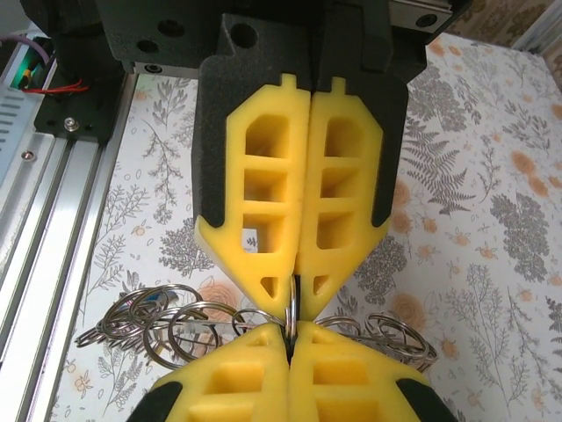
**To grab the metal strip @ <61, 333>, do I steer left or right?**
left

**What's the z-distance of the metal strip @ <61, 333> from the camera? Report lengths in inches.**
about 10.8 inches

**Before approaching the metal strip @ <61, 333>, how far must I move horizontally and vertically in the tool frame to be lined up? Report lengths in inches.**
7.1 inches to the left, then 5.3 inches down

